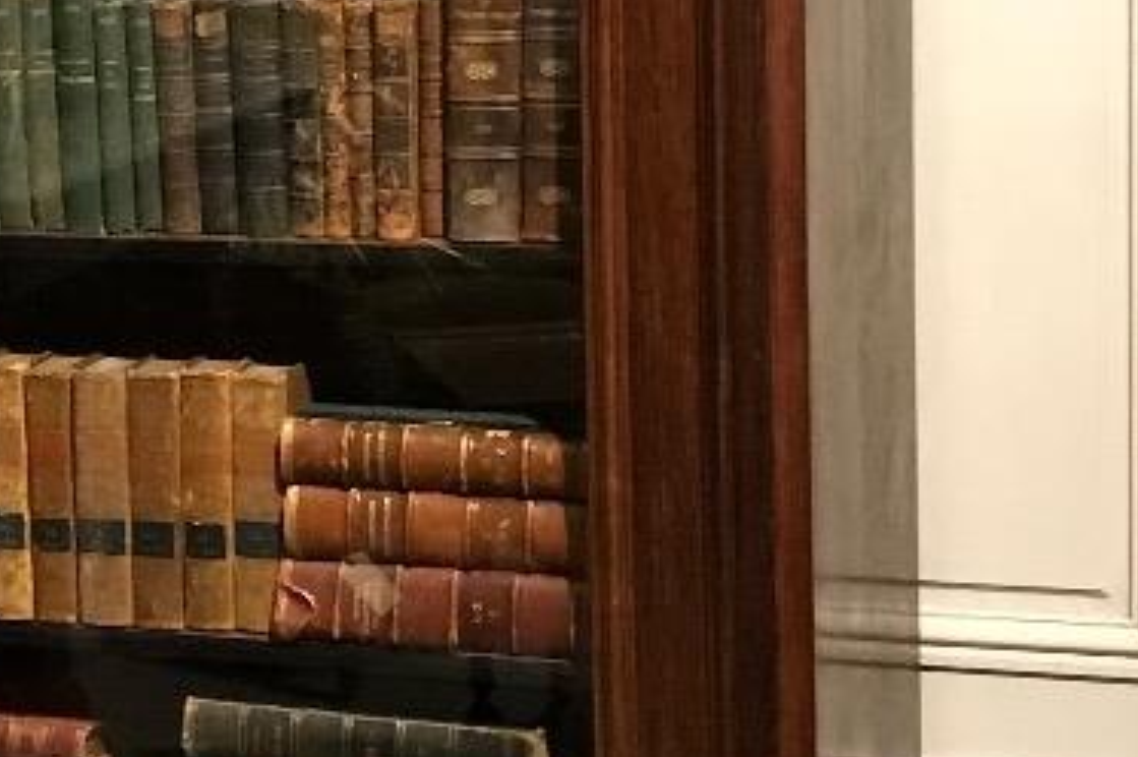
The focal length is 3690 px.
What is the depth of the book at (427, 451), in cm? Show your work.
Edges: (278, 445), (580, 464)
Actual size ≈ 20.9 cm
Size in pixels = √((580 − 278)² + (464 − 445)²) = 303 px
Distance = focal length × actual size / size in pixels = 3690 × 20.9 / 303 = 254.5 cm
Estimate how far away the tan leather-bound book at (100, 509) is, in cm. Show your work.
Edges: (100, 358), (105, 627)
Actual size ≈ 19.3 cm
Size in pixels = √((105 − 100)² + (627 − 358)²) = 269 px
Distance = focal length × actual size / size in pixels = 3690 × 19.3 / 269 = 264.7 cm
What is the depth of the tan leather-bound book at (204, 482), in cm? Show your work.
Edges: (206, 365), (204, 631)
Actual size ≈ 19.0 cm
Size in pixels = √((206 − 204)² + (631 − 365)²) = 266 px
Distance = focal length × actual size / size in pixels = 3690 × 19.0 / 266 = 263.6 cm
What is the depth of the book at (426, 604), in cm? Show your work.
Edges: (273, 597), (579, 619)
Actual size ≈ 21.3 cm
Size in pixels = √((579 − 273)² + (619 − 597)²) = 307 px
Distance = focal length × actual size / size in pixels = 3690 × 21.3 / 307 = 256.0 cm
